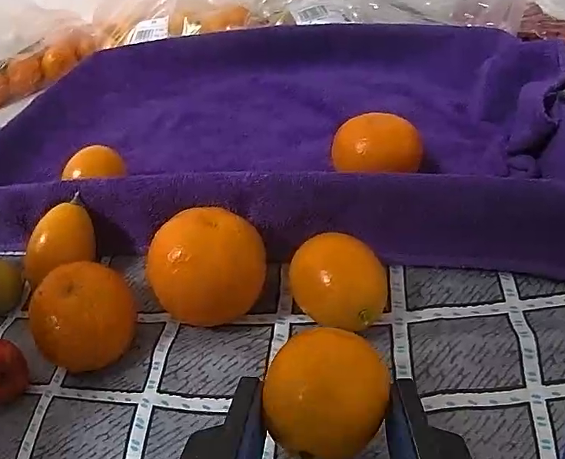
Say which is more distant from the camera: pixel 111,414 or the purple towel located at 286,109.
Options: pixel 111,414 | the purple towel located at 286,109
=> the purple towel located at 286,109
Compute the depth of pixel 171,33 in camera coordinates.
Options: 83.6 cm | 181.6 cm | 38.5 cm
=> 38.5 cm
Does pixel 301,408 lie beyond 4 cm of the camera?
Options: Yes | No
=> Yes
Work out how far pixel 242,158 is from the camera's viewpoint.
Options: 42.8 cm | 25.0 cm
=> 25.0 cm
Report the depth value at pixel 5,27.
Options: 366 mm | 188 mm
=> 366 mm
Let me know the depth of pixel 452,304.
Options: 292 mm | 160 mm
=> 160 mm
